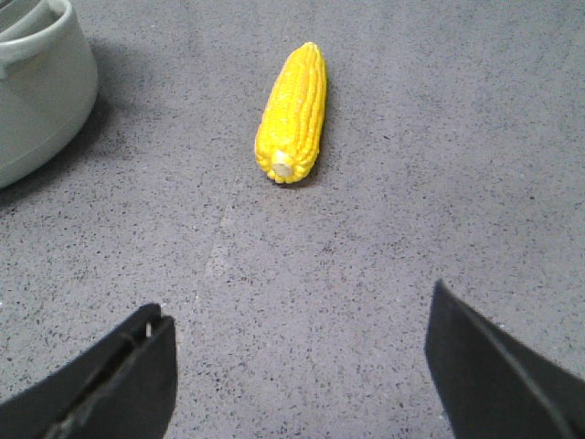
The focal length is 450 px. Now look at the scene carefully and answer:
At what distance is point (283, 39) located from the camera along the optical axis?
1.686 ft

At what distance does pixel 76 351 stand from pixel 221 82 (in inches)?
11.40

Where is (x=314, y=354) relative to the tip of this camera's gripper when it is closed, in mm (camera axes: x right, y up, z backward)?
(13, -58, -162)

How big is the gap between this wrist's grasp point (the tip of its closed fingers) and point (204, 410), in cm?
17.3

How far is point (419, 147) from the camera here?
395 mm

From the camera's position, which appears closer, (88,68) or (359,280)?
(359,280)

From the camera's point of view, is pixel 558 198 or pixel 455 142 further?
pixel 455 142

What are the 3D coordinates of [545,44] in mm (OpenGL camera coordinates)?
(280, 180, -497)

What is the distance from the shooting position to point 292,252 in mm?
326

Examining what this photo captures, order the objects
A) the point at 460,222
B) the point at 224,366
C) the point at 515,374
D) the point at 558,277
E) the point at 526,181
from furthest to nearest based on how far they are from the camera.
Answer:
1. the point at 526,181
2. the point at 460,222
3. the point at 558,277
4. the point at 224,366
5. the point at 515,374

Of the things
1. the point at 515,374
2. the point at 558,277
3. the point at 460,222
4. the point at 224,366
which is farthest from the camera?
the point at 460,222

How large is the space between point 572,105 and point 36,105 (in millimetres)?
462

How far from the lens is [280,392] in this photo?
264mm

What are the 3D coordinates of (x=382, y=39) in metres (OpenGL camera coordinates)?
(0.105, 0.190, -0.509)

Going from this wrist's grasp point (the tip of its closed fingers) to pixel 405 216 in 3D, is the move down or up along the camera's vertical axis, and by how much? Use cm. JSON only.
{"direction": "up", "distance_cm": 2.6}

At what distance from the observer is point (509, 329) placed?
11.27 inches

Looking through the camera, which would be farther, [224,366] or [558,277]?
[558,277]

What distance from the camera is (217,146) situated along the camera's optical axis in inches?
15.77

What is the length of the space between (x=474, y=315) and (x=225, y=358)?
0.681 ft

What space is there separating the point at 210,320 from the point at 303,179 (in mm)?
140

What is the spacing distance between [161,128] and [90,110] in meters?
0.061

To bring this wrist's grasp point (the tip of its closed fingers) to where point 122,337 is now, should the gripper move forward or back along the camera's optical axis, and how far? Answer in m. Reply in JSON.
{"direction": "back", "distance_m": 0.024}

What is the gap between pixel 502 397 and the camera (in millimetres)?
79

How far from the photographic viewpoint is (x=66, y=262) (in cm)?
32.4

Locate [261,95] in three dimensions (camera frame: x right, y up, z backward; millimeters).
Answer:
(-28, 112, -448)

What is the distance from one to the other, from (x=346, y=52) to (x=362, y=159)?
16.7 cm

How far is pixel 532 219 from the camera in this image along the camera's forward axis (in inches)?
13.47
